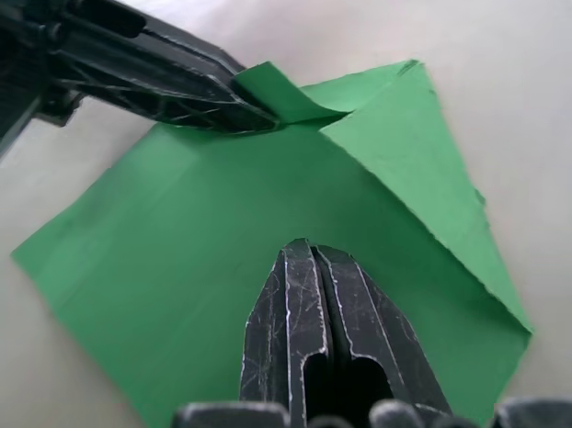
Along the camera's viewing axis, the point at 492,241 is 9.2 centimetres out.
The point at 508,305 and the point at 2,268 sit about 17.6 centimetres from each other.
Measured point to point, the point at 538,359 and the point at 313,297 are 5.5 centimetres apart.
Looking through the camera, the point at 174,77 is about 11.5 centimetres away.
Seen from the camera, the point at 2,268 lies at a depth of 14.2 centimetres.
Between the point at 170,64 and the point at 538,359, the one more in the foreground is the point at 538,359.
